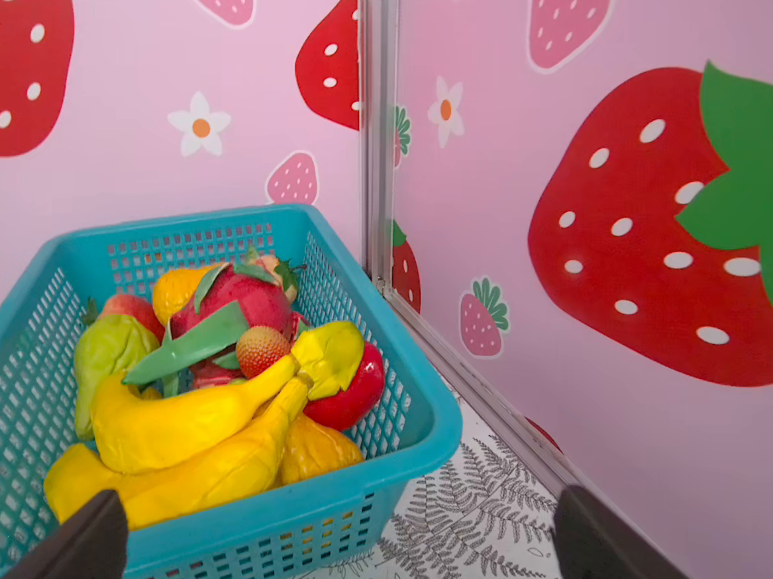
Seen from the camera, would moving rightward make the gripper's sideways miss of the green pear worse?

Yes

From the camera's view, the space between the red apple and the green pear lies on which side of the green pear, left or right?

Right

